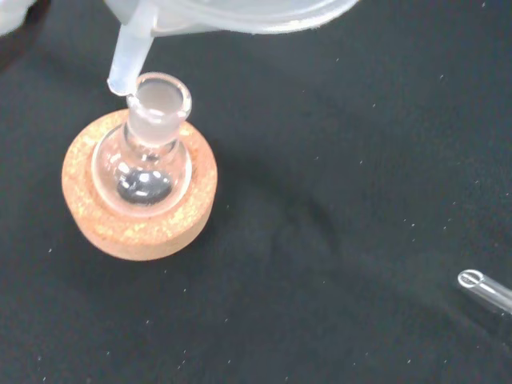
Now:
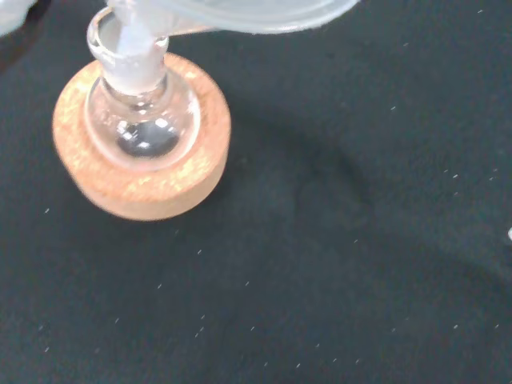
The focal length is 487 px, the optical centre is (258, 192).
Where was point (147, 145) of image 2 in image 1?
[143, 194]
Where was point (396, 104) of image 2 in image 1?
[363, 158]
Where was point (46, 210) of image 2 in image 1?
[49, 250]
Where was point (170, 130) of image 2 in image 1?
[165, 180]
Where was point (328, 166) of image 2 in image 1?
[302, 214]
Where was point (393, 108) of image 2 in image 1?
[360, 162]
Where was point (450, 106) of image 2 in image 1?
[410, 162]
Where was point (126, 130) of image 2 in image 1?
[125, 181]
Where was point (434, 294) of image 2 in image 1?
[392, 331]
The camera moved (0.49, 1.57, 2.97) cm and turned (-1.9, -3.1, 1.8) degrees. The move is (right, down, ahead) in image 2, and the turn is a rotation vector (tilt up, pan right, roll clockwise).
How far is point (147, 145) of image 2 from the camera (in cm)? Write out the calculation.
Match in image 1: (143, 194)
Lens distortion: small
Without the rotation = (143, 194) rotated by (1.9, 3.1, -1.8) degrees = (170, 181)
Shift in y = 181 - 145 = 36 px
Pixels from centre = 181 - 192 = -11 px
Depth = (focal length × move down - pixels from centre × move ahead) / shift = (487 × 1.57 - (-11) × 2.97) / 36 = (764.59 - (-32.67)) / 36 = 797.26 / 36 = 22.1 cm
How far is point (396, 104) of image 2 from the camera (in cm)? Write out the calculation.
Match in image 1: (363, 158)
Lens distortion: small
Without the rotation = (363, 158) rotated by (1.9, 3.1, -1.8) degrees = (390, 137)
Shift in y = 137 - 104 = 33 px
Pixels from centre = 137 - 192 = -55 px
Depth = (focal length × move down - pixels from centre × move ahead) / shift = (487 × 1.57 - (-55) × 2.97) / 33 = (764.59 - (-163.35)) / 33 = 927.94 / 33 = 28.1 cm
